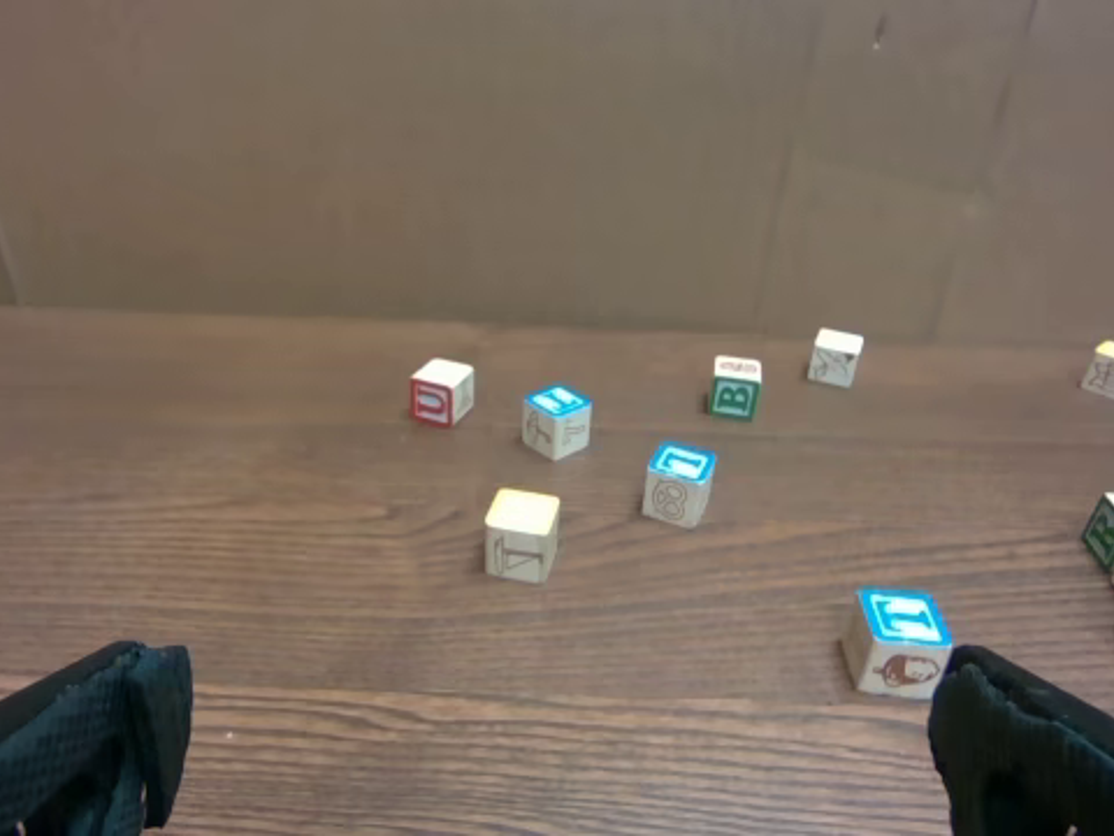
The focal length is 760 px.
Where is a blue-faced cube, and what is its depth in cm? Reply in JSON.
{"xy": [897, 637], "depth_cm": 29.2}
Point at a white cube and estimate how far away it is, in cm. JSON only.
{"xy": [558, 407], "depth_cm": 43.8}
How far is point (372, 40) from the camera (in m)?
0.538
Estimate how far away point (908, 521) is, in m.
0.404
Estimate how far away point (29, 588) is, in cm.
33.8
